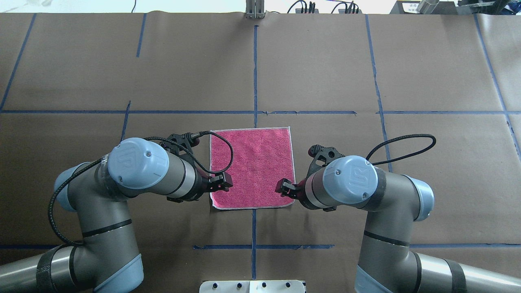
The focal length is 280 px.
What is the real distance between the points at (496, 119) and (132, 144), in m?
1.049
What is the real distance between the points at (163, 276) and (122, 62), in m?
0.698
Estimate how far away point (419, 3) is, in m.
1.107
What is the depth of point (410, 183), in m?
0.488
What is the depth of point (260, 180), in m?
0.815
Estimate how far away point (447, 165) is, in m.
0.839
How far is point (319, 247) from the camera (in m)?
0.758
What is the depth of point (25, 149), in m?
0.850
